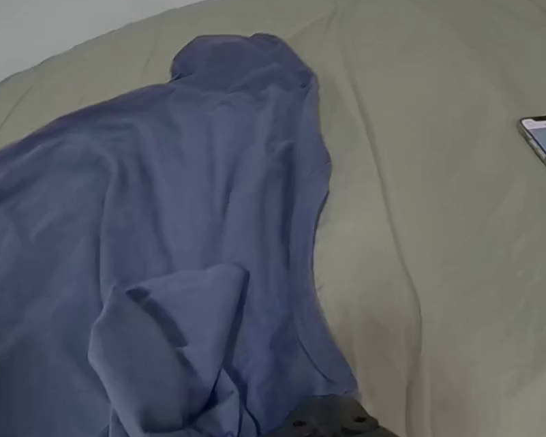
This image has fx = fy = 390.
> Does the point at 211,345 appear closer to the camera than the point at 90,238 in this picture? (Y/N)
Y
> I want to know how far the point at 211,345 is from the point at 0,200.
approximately 362 mm
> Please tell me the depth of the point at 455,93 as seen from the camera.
approximately 366 mm
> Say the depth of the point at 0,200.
approximately 403 mm
